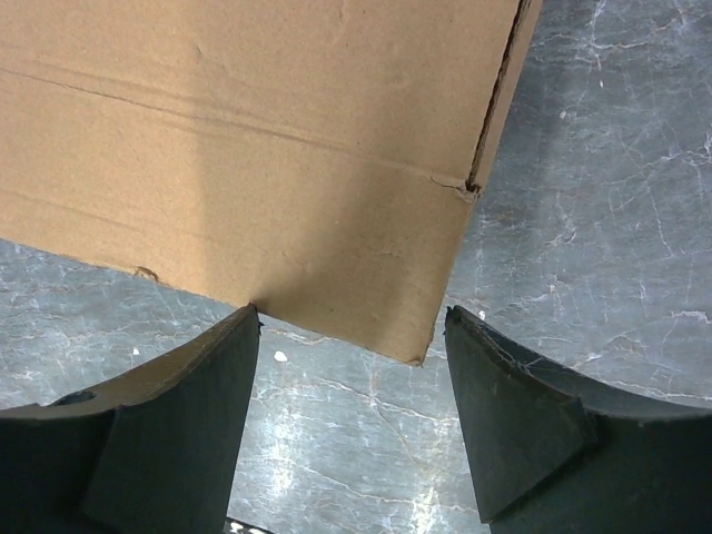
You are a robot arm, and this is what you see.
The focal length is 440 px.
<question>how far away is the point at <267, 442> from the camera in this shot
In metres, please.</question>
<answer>0.27 m</answer>
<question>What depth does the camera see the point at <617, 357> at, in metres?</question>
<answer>0.20 m</answer>
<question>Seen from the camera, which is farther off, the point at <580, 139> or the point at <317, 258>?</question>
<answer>The point at <580, 139></answer>
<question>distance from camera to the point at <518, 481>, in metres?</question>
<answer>0.08 m</answer>
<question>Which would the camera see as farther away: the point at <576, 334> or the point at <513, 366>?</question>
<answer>The point at <576, 334></answer>
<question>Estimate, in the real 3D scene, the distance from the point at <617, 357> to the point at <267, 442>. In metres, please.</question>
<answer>0.20 m</answer>
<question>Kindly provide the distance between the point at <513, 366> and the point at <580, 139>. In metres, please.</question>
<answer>0.12 m</answer>
